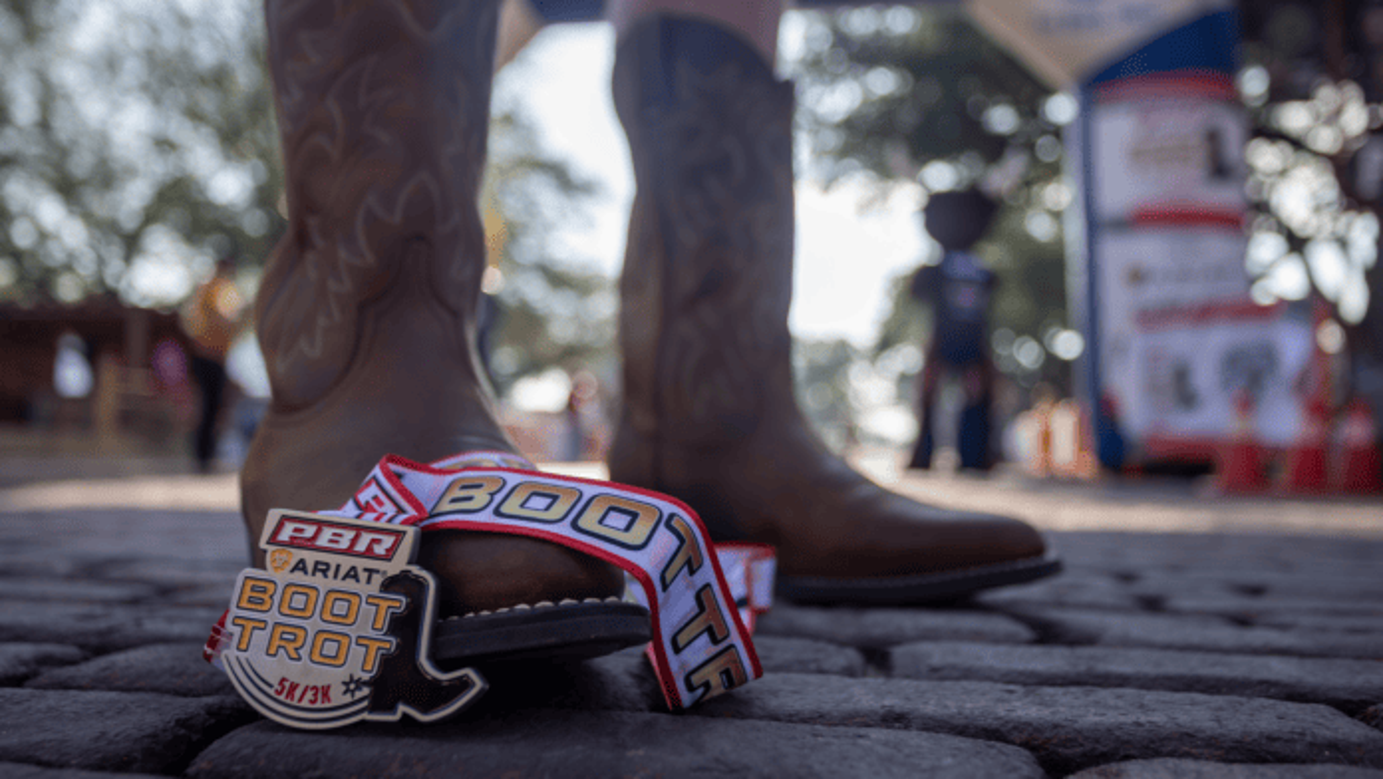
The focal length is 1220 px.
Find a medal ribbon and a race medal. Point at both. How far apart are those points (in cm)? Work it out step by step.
Medal ribbon: at (611, 537), depth ≈ 45.4 cm
Race medal: at (338, 626), depth ≈ 44.2 cm
Gap across the image ≈ 10.2 cm
Depth gap = 45.4 − 44.2 = 1.2 cm
Total distance = √(gap across the image² + depth gap²) = √(10.2² + 1.2²) = 10.3 cm
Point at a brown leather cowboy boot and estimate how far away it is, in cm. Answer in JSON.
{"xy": [746, 342], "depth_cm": 62.3}
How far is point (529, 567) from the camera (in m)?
0.448
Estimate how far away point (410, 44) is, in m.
0.523
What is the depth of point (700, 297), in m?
0.621
